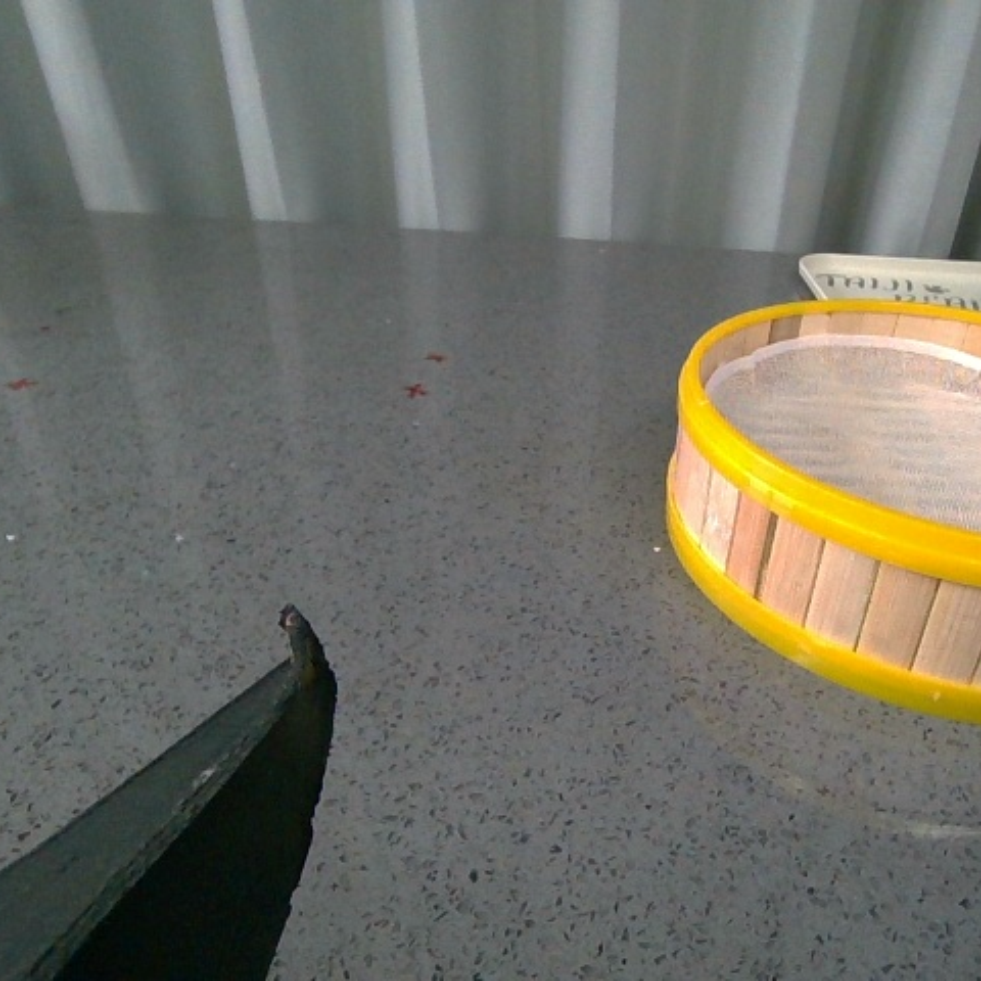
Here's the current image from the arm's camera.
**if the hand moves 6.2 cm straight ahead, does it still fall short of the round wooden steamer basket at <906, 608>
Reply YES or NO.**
YES

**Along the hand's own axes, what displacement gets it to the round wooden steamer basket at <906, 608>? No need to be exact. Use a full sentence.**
In the end effector's own frame, reaching the round wooden steamer basket at <906, 608> takes a move of 9 cm right, 8 cm down and 12 cm forward.

